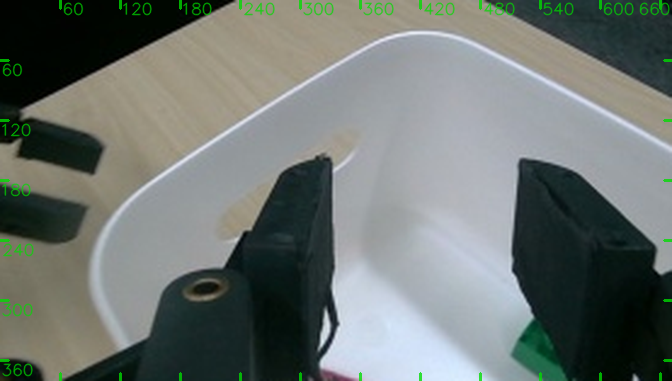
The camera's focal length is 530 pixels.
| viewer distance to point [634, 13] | 141.6 cm |
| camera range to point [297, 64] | 46.1 cm |
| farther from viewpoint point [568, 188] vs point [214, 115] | point [214, 115] |
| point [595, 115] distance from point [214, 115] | 31.0 cm |
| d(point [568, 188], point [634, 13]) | 164.4 cm |
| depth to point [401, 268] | 32.6 cm |
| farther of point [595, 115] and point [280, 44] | point [280, 44] |
